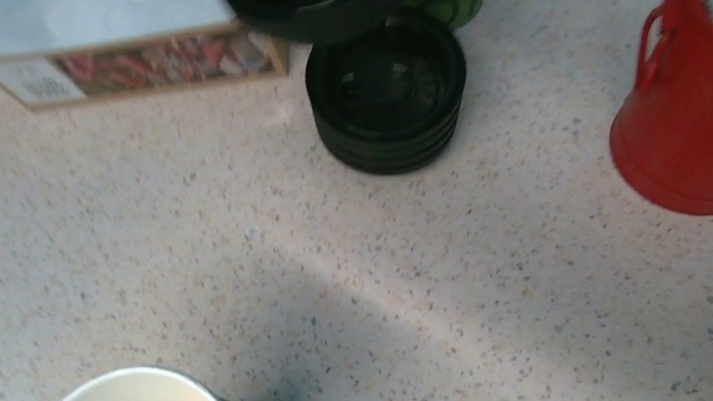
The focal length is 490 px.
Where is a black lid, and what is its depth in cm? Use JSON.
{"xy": [386, 87], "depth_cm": 28.8}
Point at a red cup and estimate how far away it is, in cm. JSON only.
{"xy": [687, 130], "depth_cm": 22.9}
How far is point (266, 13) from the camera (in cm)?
20.3
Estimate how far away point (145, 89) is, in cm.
35.9
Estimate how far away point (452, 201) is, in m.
0.303
